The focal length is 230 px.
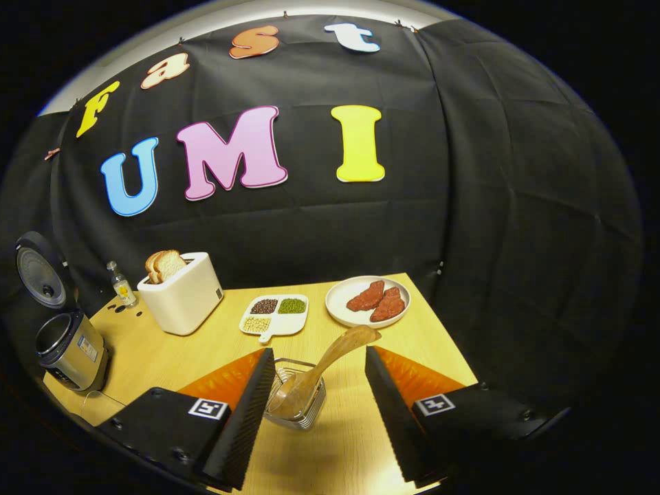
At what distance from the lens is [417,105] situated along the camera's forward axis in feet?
1.997

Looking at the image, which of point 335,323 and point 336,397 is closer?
point 336,397

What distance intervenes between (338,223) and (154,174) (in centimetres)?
69.9

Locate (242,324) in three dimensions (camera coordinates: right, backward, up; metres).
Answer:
(-0.202, -0.458, -0.202)

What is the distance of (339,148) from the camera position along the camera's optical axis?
0.642 metres

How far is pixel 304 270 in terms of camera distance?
30.60 inches

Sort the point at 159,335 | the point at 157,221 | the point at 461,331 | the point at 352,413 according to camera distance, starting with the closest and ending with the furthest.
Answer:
the point at 352,413
the point at 159,335
the point at 157,221
the point at 461,331

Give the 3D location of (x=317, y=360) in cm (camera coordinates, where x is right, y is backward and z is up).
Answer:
(-1.9, -34.9, -22.9)

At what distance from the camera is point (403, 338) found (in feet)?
1.221

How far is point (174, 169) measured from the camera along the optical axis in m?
0.572

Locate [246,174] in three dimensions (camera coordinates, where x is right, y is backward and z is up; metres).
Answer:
(-0.259, -0.629, 0.261)

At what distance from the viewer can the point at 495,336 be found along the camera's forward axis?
0.559 meters

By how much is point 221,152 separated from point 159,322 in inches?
23.44

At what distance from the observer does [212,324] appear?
47.8 centimetres

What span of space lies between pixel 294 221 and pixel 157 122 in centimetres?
69.9

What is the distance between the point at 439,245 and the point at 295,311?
25.35 inches

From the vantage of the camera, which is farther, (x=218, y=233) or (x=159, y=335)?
(x=218, y=233)

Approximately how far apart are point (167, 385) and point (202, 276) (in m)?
0.342

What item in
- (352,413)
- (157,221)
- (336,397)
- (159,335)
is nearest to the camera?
(352,413)

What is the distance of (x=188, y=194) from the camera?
61.6 cm

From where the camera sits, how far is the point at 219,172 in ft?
2.003

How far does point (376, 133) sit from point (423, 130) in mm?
192
